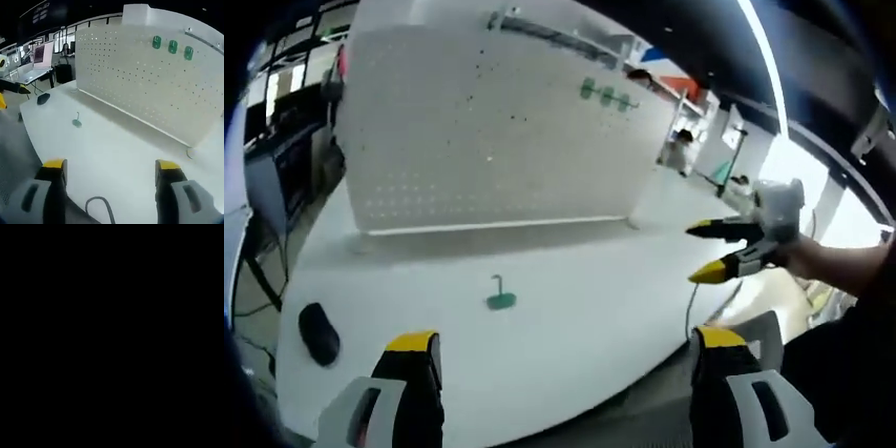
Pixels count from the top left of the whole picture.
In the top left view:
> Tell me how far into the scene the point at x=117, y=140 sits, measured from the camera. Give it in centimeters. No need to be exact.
32 cm, roughly.
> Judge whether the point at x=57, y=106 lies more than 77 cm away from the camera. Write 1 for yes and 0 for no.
0
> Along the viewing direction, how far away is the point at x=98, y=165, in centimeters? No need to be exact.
The point at x=98, y=165 sits about 24 cm away.
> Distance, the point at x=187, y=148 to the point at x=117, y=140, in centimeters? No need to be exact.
That's roughly 30 cm.
